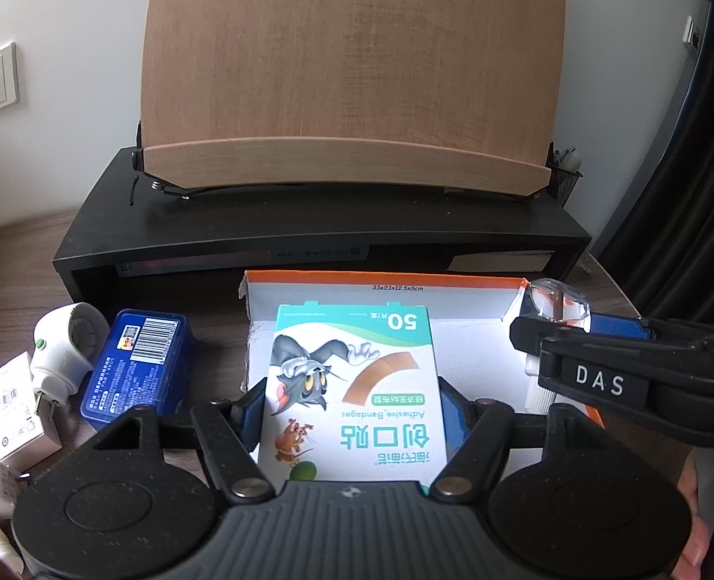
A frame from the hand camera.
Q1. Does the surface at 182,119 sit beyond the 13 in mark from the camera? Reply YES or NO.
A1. NO

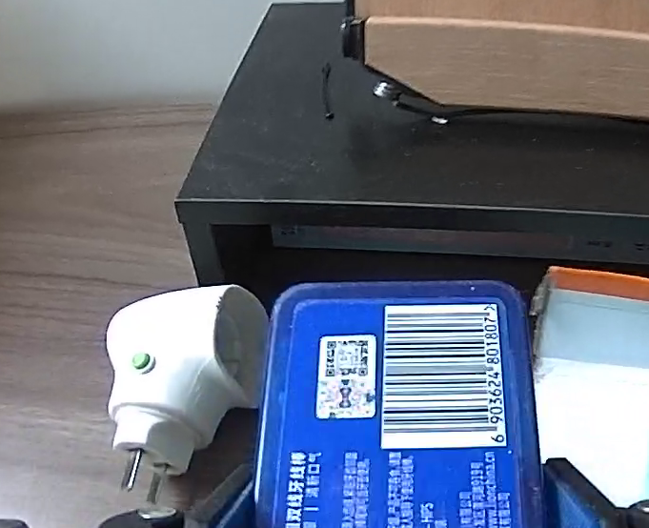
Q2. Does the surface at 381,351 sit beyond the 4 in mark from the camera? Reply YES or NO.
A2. YES

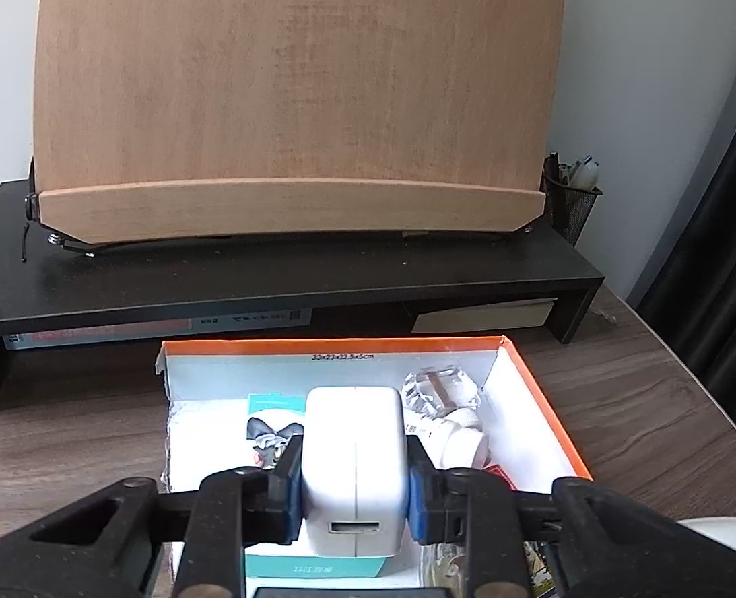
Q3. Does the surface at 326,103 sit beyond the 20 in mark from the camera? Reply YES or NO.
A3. NO

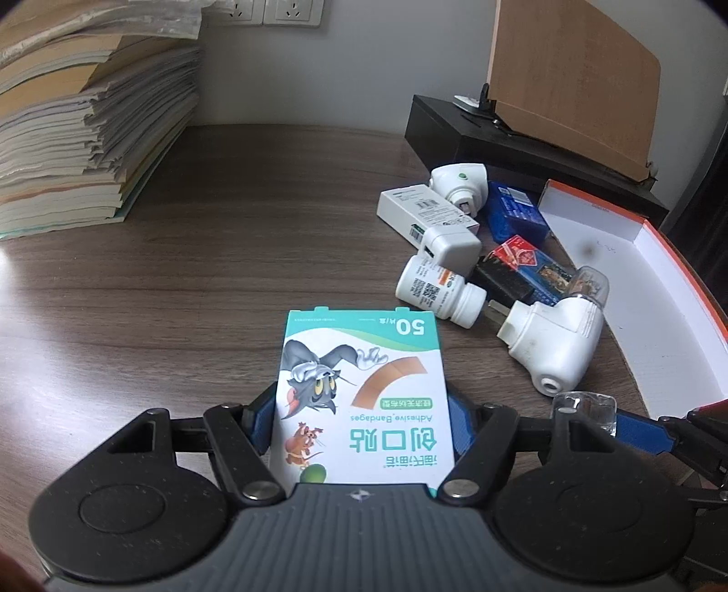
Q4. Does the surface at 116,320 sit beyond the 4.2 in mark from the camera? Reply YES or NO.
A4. YES

